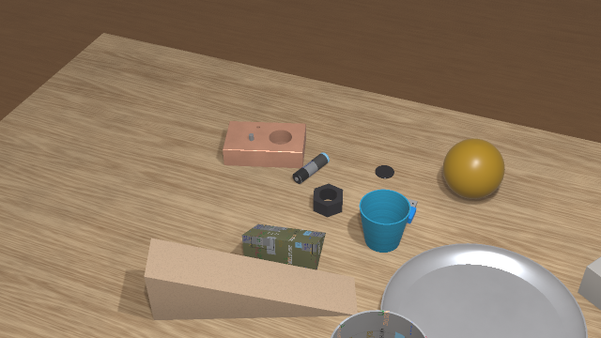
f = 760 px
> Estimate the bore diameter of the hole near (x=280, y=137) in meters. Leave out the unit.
0.027
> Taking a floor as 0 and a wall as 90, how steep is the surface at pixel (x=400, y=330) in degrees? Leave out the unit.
89
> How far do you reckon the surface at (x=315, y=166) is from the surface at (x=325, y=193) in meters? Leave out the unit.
0.045
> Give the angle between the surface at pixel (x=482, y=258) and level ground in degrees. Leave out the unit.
29
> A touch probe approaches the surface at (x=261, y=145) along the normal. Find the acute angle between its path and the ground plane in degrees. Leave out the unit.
89
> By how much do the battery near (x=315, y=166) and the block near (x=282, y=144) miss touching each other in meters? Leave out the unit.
0.005
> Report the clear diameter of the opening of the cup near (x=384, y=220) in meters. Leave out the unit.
0.049
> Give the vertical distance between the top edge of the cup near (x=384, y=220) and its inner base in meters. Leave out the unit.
0.045
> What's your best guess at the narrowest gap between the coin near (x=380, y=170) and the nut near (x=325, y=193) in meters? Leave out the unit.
0.058
